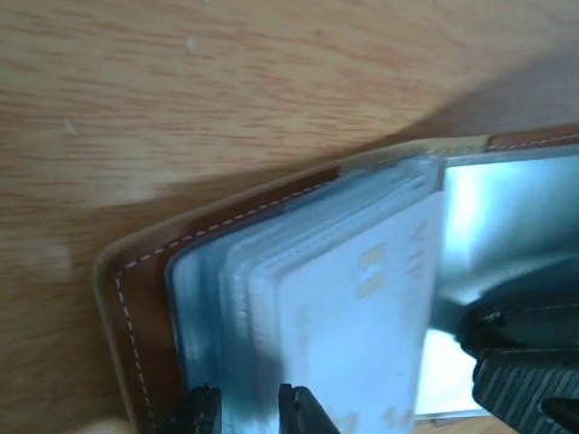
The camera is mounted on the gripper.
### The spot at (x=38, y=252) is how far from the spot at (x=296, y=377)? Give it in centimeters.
5.4

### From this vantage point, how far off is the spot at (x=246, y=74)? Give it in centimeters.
8.7

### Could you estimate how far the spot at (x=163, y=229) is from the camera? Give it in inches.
3.3

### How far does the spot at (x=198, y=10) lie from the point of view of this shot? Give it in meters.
0.077

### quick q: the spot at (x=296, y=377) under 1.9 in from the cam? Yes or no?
No.

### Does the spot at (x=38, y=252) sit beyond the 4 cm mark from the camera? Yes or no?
Yes.

